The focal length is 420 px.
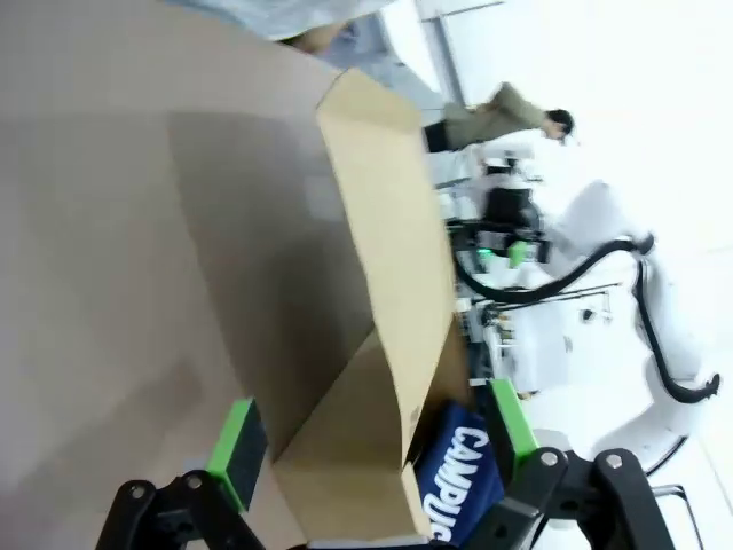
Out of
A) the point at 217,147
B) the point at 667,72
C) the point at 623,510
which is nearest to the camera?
the point at 623,510

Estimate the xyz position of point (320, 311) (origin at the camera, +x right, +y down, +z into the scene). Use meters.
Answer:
(-0.037, 0.023, 0.323)

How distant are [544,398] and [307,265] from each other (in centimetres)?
364.1

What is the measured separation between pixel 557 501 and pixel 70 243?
0.606 feet

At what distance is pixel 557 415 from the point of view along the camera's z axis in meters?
3.18

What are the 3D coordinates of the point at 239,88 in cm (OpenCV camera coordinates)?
(-8.8, -13.2, 25.4)

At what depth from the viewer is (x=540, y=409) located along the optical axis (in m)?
3.30

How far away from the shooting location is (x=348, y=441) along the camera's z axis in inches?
9.41

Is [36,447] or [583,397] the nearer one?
[36,447]

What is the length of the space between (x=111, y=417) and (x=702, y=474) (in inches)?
139.71

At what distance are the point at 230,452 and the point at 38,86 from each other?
15.8cm

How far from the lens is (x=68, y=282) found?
13.0 cm

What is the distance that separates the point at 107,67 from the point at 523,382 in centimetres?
254.2

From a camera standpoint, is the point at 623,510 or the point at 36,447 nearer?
the point at 623,510

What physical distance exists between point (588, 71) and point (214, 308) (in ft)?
12.92

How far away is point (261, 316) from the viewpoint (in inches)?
9.87

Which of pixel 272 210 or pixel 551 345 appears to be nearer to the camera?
pixel 272 210

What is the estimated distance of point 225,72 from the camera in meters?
0.24

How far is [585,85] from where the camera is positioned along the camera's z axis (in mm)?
3061

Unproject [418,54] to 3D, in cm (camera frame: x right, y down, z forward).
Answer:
(14.2, -63.5, 103.9)

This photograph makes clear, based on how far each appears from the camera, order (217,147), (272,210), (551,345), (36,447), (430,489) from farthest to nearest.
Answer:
(551,345), (430,489), (272,210), (217,147), (36,447)

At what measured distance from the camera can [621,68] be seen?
2.88 metres

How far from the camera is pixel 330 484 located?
219mm
